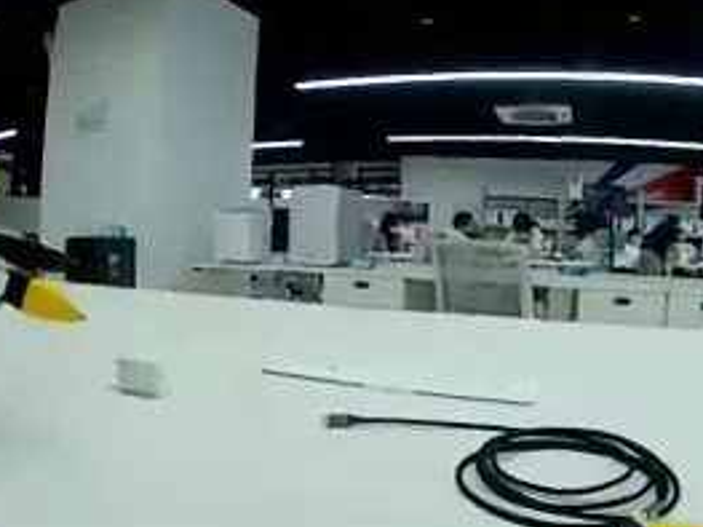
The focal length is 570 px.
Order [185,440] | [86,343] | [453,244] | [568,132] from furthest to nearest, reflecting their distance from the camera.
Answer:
[568,132] > [453,244] > [86,343] > [185,440]

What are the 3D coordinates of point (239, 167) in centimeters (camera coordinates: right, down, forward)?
(-77.8, -67.9, 387.4)

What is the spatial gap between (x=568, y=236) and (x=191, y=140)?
3930mm

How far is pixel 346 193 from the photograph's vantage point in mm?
2825

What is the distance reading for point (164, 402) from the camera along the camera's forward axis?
0.491 metres

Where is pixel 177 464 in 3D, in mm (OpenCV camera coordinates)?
(-115, 136, 352)

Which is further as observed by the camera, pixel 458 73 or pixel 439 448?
pixel 458 73

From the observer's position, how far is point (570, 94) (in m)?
5.114

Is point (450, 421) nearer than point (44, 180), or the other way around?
point (450, 421)

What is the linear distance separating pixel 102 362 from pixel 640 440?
577 mm

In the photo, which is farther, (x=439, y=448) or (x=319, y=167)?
(x=319, y=167)

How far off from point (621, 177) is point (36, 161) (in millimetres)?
5360

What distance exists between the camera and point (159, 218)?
316.9 cm

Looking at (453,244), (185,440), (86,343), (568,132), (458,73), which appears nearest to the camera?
(185,440)

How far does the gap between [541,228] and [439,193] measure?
1.115 metres

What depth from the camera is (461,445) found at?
0.418 m

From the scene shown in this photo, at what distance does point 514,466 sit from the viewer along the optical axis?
373mm

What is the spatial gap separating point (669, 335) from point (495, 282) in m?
1.184

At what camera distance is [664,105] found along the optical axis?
5056mm

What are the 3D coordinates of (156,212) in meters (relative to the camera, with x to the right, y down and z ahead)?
(-1.130, -0.302, 3.151)

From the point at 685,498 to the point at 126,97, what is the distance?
137.25 inches

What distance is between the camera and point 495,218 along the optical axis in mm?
5660

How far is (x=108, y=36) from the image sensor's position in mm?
3230
